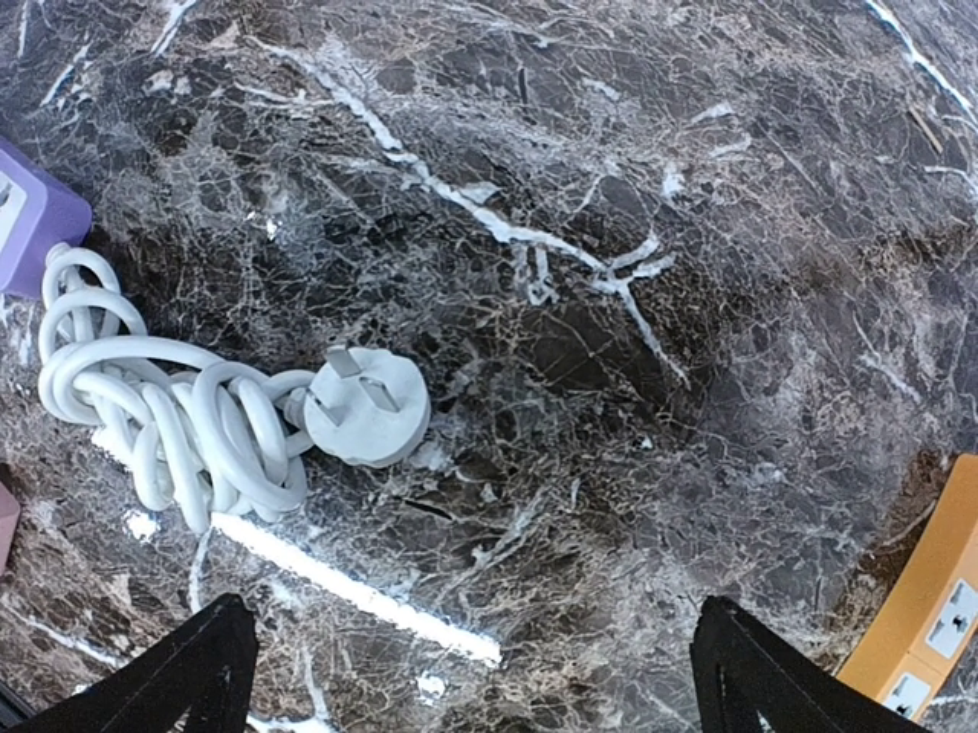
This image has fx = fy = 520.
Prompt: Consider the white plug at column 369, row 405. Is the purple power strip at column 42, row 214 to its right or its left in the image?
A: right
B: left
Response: B

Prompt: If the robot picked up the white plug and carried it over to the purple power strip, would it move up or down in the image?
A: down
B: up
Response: B

